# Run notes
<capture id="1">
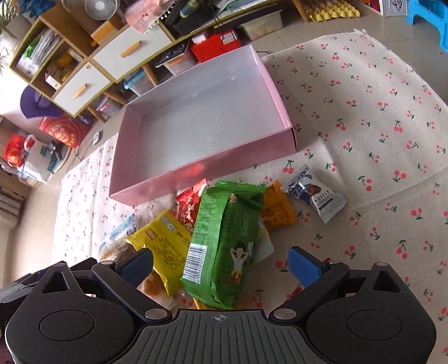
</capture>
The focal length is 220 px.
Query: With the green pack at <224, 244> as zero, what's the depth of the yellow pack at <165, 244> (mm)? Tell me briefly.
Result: By about 48 mm.
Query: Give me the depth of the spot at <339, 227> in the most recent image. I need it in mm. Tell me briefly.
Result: I'd say 190 mm.
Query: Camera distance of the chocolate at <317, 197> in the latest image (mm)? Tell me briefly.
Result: Roughly 193 mm.
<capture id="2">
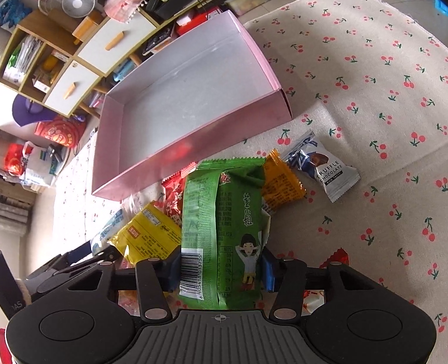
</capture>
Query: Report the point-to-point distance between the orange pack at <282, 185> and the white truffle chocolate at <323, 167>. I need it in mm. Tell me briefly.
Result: About 36 mm apart.
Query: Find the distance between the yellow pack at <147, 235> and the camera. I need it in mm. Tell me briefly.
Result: Looks like 185 mm.
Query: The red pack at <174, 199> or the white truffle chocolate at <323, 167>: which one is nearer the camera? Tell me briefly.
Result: I'd say the white truffle chocolate.
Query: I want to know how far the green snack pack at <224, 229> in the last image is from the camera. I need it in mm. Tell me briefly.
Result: Depth: 112 mm.
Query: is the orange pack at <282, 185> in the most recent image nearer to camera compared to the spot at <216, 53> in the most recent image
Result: Yes
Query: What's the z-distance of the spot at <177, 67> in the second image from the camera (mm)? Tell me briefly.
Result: It's about 315 mm away.
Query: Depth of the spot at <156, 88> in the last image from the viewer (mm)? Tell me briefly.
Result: 328 mm from the camera.
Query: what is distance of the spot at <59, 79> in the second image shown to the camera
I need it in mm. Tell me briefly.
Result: The depth is 826 mm.
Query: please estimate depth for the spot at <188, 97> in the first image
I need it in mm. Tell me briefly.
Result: The camera is 369 mm from the spot at <188, 97> in the first image.
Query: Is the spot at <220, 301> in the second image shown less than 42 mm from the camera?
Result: No
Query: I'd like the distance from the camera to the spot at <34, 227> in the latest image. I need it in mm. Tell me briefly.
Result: 1584 mm or so.
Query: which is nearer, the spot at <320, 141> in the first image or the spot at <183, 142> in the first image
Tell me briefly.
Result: The spot at <320, 141> in the first image is nearer.
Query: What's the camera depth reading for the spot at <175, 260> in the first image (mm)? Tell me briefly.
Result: Roughly 200 mm from the viewpoint.
